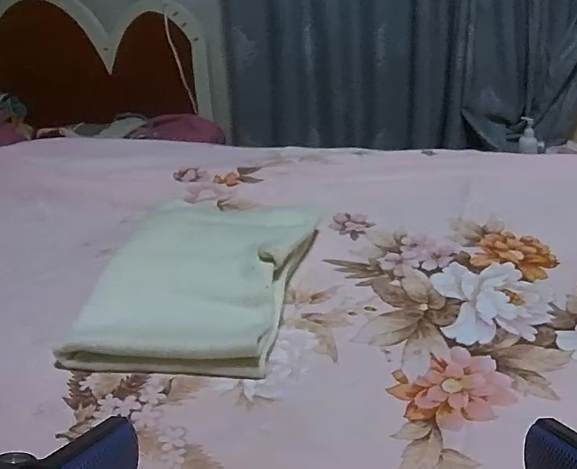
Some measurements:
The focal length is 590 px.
> does the surface at x=224, y=420 sit further than 0.9 metres away from the lens
Answer yes or no.
no
> For this image, determine the depth of the surface at x=225, y=444. [metres] A rough figure will do.
0.4 metres
> distance from camera to the surface at x=101, y=39 (metres)? A rough figure will do.
2.0 metres
> What's the range from the camera to the surface at x=562, y=122 (metres)? A rough figure will do.
1.7 metres
> Estimate how far the surface at x=429, y=360 lies from the surface at x=284, y=117 in the physical scene. [metres] A rough figure will do.
1.6 metres
> Distance from the surface at x=101, y=39 to the surface at x=546, y=5 (metres)? A rough figure will do.
1.5 metres
> The surface at x=284, y=117 vs the surface at x=546, y=5: is the first one nearer the camera? Answer yes or no.
no
